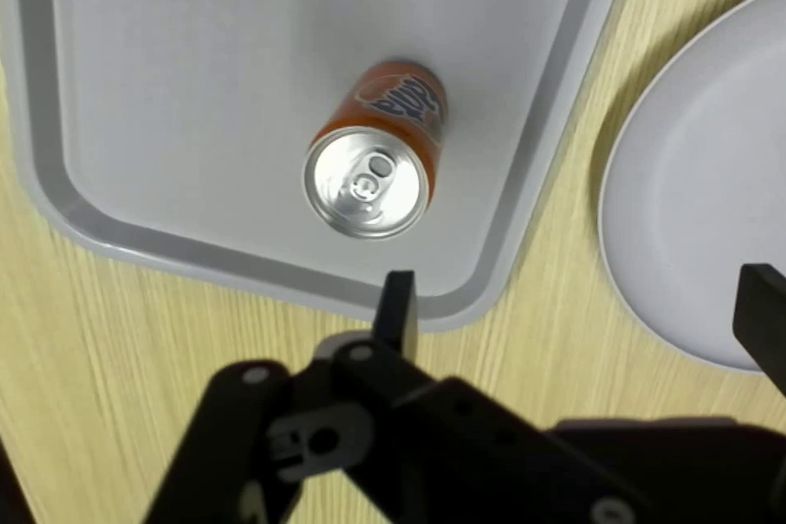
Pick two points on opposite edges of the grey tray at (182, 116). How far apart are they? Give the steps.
True size ≈ 31.8 cm
Edge pixels: (13, 134), (560, 134)
Size in pixels = 560 - 13 = 547 px
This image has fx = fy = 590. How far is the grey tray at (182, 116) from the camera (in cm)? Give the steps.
Depth = focal length * true size / size in pixels = 590 * 31.8 / 547 = 34.3 cm
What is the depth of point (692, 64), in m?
0.32
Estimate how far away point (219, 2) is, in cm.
32.0
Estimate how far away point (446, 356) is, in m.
0.44
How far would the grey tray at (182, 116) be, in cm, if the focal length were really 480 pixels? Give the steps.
Depth = focal length * true size / size in pixels = 480 * 31.8 / 547 = 27.9 cm
